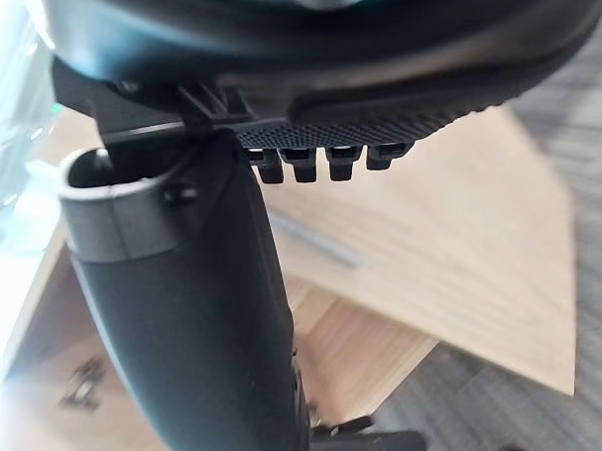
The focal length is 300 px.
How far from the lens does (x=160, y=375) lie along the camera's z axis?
62 millimetres

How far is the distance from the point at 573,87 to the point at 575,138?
17.3 cm

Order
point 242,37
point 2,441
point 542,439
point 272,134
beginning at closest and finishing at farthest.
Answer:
point 242,37 < point 272,134 < point 2,441 < point 542,439

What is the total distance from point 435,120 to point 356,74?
2.2cm

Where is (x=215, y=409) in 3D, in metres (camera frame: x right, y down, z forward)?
(-0.019, 0.041, 0.067)

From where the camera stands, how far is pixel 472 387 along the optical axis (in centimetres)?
66.4

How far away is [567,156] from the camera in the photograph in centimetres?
72.0

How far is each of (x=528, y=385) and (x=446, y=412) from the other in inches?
7.43

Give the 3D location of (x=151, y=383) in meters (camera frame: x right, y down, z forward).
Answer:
(-0.031, 0.032, 0.063)

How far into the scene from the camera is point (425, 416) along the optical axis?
0.713 meters

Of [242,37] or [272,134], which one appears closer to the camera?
[242,37]

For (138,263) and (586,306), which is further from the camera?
(586,306)

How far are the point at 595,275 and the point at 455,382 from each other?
37.1 cm

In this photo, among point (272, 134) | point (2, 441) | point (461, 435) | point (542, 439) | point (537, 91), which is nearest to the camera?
point (272, 134)

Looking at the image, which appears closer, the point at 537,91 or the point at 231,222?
the point at 231,222

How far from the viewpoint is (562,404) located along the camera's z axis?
53.6cm

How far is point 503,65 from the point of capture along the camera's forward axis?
49mm

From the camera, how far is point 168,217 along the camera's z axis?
2.12 inches

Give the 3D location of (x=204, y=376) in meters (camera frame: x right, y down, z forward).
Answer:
(-0.020, 0.032, 0.065)

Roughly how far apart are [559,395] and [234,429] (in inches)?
29.33

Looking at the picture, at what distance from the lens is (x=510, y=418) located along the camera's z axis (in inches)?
23.24

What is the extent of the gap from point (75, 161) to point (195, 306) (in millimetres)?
34

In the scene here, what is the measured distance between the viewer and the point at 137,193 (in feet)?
0.168
